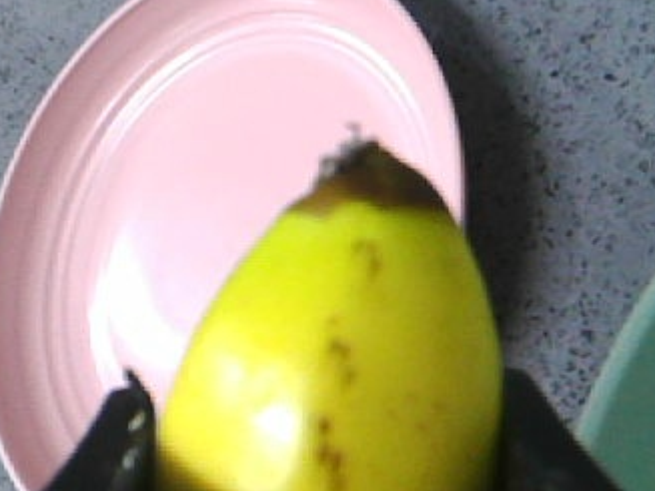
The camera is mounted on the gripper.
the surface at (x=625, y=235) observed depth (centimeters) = 26
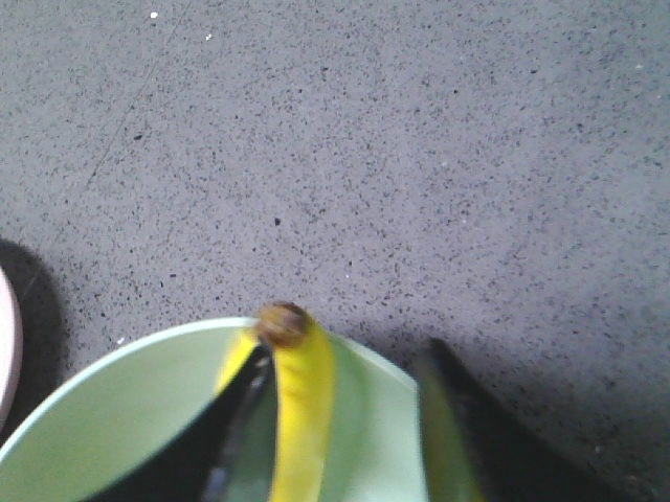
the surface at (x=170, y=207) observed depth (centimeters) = 33
